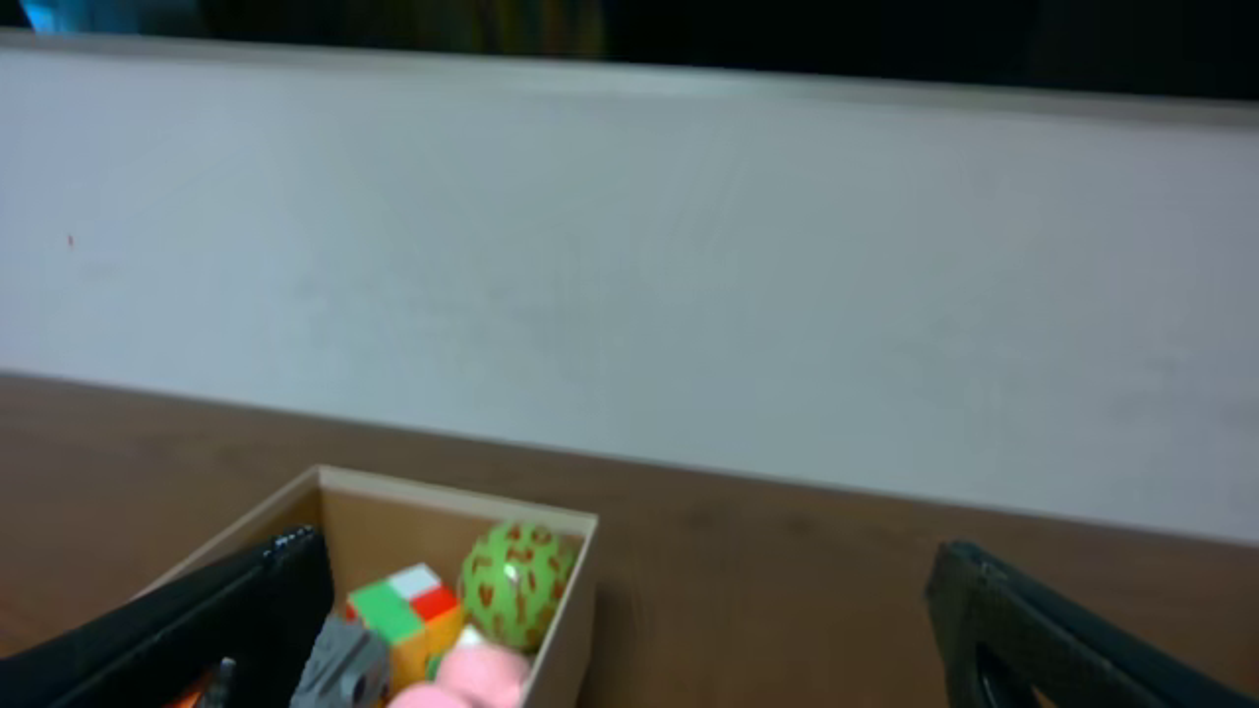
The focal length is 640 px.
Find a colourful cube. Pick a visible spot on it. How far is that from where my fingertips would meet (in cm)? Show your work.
Where the fingertips would meet: pixel (622, 585), depth ~ 9.5 cm
Colourful cube: pixel (404, 606), depth ~ 35.5 cm
Forward = object depth - fingertip depth = 35.5 - 9.5 = 26.0 cm
Right of the fingertips ~ -12.2 cm
Down from the fingertips ~ 10.8 cm
Straight-line distance = sqrt(forward**2 + right**2 + down**2) = sqrt(26.0**2 + (-12.2)**2 + 10.8**2) = 30.7 cm
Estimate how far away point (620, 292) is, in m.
0.595
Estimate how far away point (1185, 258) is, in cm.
52.5
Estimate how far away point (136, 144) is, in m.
0.633
